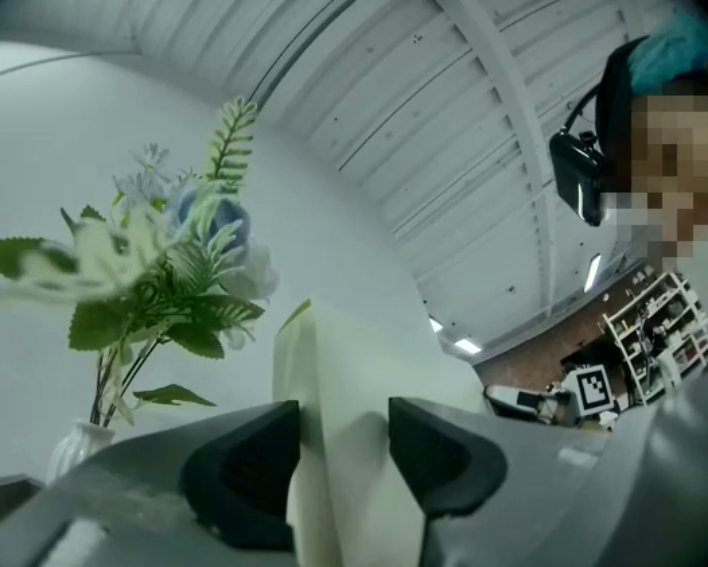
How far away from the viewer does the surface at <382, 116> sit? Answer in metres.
1.108 metres, roughly.
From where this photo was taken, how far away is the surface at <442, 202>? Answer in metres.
Close to 1.637 metres.
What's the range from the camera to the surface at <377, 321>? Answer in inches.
Around 20.9 inches.
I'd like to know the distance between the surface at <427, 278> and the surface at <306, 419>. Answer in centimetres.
Somewhere around 243.7 centimetres.
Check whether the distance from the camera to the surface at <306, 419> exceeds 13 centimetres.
No
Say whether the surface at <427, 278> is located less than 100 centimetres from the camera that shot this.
No
